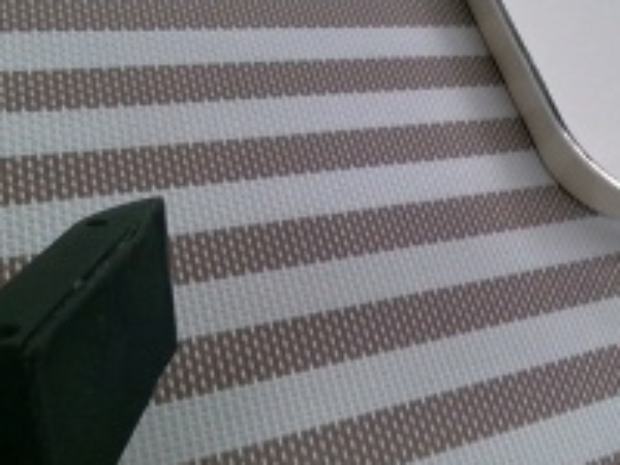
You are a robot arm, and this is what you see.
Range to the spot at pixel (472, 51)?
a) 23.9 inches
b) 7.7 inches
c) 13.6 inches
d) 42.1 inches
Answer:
b
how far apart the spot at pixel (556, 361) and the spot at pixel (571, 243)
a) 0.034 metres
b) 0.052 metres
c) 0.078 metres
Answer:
a
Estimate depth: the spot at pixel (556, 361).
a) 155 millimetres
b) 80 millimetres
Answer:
a
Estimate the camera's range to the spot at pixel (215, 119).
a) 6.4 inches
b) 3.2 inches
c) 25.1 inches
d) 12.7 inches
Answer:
a
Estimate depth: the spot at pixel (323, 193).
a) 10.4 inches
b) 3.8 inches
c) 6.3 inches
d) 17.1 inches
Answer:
c
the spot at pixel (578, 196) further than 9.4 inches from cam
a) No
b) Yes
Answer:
a
